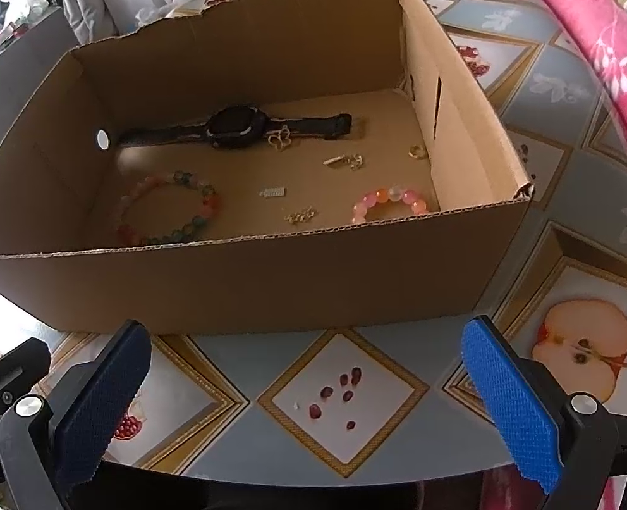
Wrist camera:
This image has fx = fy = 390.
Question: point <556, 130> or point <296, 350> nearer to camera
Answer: point <296, 350>

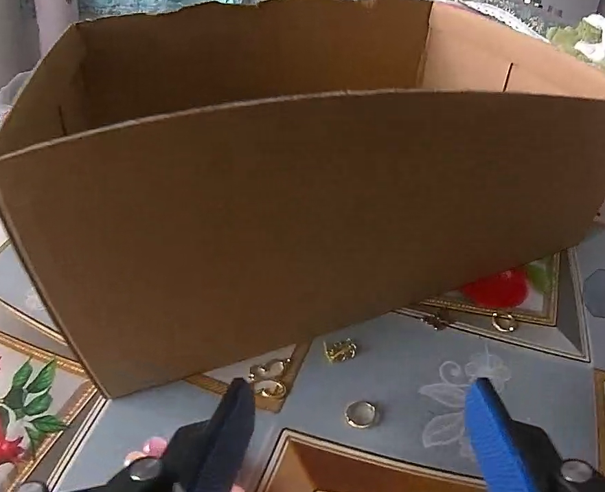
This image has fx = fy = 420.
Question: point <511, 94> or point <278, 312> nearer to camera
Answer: point <511, 94>

